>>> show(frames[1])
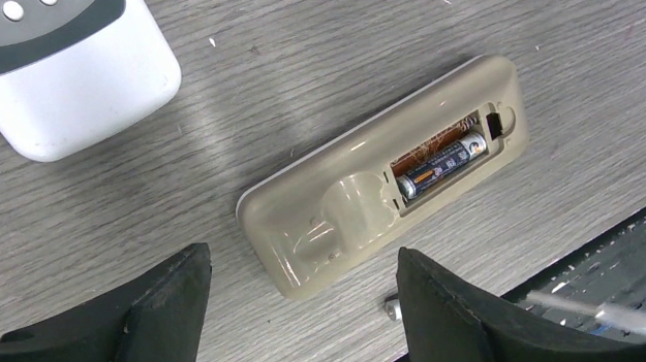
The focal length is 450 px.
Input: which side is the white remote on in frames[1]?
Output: Left
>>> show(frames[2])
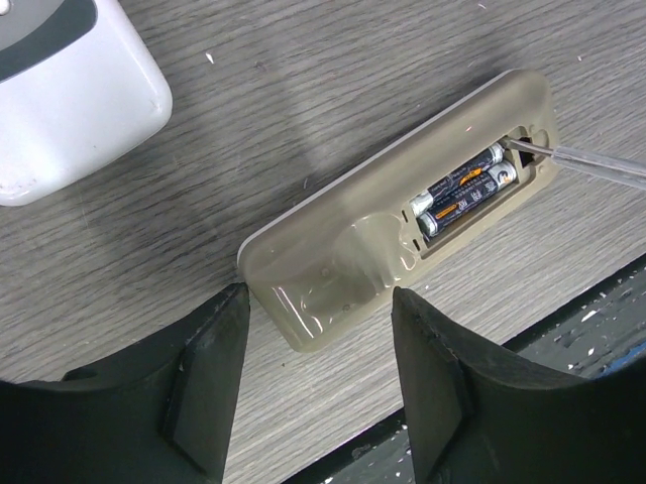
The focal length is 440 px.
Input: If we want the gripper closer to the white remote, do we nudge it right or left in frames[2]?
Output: Left
